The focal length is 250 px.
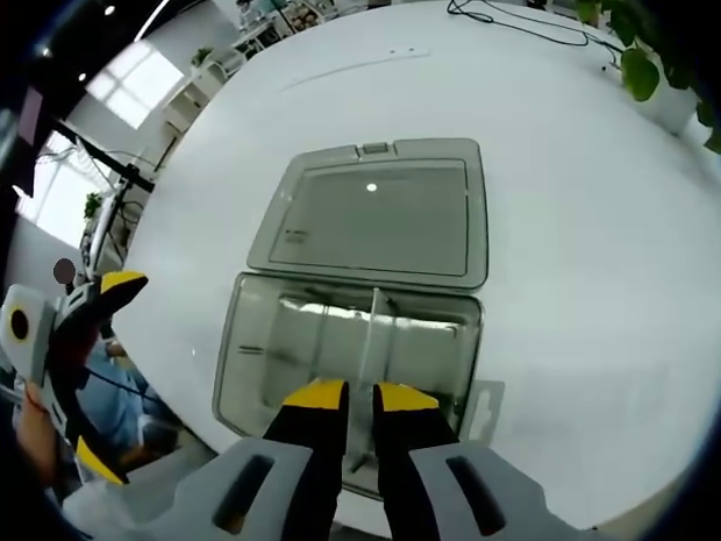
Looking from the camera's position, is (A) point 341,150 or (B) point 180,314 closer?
(A) point 341,150

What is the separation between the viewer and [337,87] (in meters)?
0.291

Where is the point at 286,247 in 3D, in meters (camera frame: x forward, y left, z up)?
(0.178, 0.055, 0.017)

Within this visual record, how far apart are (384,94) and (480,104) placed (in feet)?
0.389

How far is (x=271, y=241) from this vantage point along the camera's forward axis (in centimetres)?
18.3

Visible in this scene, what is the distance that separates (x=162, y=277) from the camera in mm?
306

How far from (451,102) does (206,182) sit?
0.381 metres

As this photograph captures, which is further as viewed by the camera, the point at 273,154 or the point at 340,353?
the point at 273,154

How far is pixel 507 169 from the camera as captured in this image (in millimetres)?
164

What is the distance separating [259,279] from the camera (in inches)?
6.64

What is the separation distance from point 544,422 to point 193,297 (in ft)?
1.191

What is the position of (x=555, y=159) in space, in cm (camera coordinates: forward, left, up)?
(14.9, -17.1, 9.8)

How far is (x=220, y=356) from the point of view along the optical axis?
15.0cm

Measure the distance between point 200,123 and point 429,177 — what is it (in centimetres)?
74.2

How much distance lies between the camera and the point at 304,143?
0.262m

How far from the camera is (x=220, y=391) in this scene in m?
0.142

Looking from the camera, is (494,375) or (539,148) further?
(539,148)

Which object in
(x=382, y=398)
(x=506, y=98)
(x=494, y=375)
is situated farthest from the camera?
(x=506, y=98)

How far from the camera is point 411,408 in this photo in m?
0.082

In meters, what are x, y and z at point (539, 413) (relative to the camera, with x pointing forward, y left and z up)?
(0.106, -0.114, -0.091)

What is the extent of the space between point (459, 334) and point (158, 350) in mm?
388

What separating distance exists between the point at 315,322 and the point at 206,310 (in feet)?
0.490

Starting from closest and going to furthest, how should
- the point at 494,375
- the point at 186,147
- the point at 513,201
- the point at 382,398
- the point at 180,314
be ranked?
the point at 382,398
the point at 494,375
the point at 513,201
the point at 180,314
the point at 186,147
